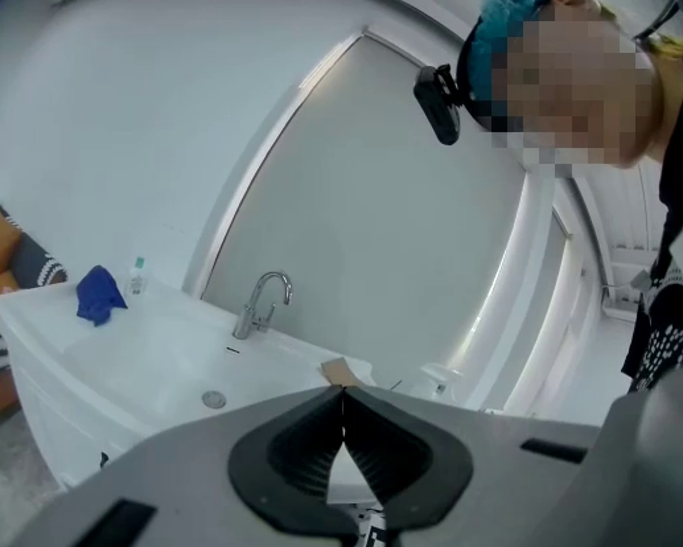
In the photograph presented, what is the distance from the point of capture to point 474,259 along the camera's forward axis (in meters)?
1.121

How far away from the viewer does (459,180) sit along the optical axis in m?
1.044

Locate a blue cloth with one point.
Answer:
(98, 293)

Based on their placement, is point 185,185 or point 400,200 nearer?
point 185,185

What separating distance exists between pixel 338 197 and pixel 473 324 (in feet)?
3.837

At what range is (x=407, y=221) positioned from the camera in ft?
3.203

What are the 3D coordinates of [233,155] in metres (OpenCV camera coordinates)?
(-0.377, -0.421, 0.602)

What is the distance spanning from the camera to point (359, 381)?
645 millimetres

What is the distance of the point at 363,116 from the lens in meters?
0.878

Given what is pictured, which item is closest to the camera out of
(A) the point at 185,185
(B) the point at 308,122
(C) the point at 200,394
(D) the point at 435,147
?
(C) the point at 200,394

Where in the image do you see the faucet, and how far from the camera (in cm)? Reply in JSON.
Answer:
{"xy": [243, 321], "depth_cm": 58.2}

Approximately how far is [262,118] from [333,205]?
0.457 m

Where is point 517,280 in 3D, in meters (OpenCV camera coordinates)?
(1.174, 0.030, 1.081)

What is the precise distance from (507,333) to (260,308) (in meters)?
1.476

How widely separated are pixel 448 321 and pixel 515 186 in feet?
3.936

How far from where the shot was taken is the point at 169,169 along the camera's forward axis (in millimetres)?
548

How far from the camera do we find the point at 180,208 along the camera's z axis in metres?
0.571

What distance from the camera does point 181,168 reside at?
0.559 meters

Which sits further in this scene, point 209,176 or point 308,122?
point 308,122
